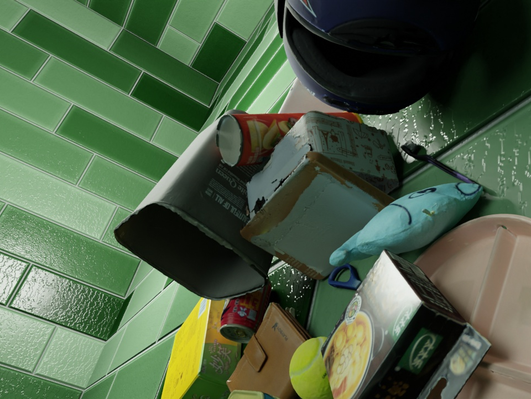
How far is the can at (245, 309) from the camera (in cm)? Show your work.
Edges: (267, 281), (242, 343)
Physical size across the view ≈ 10.6 cm
Size in the image = √((267 − 242)² + (343 − 281)²) = 67 px
Focal length ≈ 510 px
Depth = focal length × physical size ÷ size in the image = 510 × 10.6 ÷ 67 = 80.7 cm
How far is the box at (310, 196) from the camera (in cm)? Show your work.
Edges: (372, 127), (275, 256)
Physical size across the view ≈ 20.1 cm
Size in the image = √((372 − 275)² + (256 − 127)²) = 161 px
Depth = focal length × physical size ÷ size in the image = 510 × 20.1 ÷ 161 = 63.7 cm
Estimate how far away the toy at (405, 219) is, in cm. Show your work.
Edges: (329, 263), (482, 187)
Physical size across the view ≈ 16.6 cm
Size in the image = √((482 − 329)² + (263 − 187)²) = 171 px
Depth = focal length × physical size ÷ size in the image = 510 × 16.6 ÷ 171 = 49.5 cm
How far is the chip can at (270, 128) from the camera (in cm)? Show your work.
Edges: (218, 123), (362, 122)
Physical size across the view ≈ 20.2 cm
Size in the image = √((362 − 218)² + (123 − 122)²) = 144 px
Depth = focal length × physical size ÷ size in the image = 510 × 20.2 ÷ 144 = 71.5 cm
